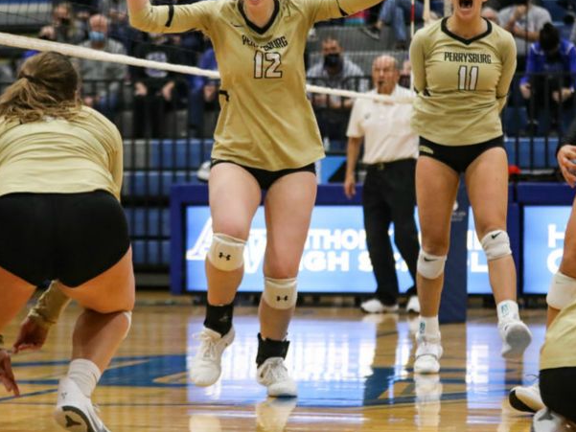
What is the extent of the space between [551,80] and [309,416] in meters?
7.99

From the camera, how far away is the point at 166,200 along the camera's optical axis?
515 inches

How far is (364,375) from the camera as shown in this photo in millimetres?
6361

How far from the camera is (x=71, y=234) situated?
13.8 feet

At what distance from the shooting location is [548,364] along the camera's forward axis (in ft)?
12.7

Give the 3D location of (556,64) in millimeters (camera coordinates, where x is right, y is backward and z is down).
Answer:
(2523, -12398, -1424)

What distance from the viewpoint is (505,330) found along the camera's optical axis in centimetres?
548

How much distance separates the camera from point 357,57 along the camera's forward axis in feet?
43.8

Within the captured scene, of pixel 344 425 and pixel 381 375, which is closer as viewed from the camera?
pixel 344 425

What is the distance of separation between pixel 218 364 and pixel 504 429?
1.33m

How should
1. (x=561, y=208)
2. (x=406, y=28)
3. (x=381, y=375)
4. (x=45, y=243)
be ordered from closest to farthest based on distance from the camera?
(x=45, y=243) → (x=381, y=375) → (x=561, y=208) → (x=406, y=28)

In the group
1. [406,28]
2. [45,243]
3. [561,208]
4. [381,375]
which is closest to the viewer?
[45,243]

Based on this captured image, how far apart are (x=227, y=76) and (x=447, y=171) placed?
121 cm

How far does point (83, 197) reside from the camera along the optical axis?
14.0ft

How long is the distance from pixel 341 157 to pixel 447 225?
6.54 metres

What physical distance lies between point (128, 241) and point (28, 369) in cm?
247

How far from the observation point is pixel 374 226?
1029cm

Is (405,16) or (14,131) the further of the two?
(405,16)

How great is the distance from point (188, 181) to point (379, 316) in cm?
311

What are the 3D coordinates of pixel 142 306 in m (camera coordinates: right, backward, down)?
(-1.21, -11.21, 0.75)

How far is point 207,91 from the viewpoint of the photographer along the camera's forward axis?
41.5ft

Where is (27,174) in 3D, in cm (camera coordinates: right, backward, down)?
(-83, -428, -13)

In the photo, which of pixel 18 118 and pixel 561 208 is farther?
pixel 561 208
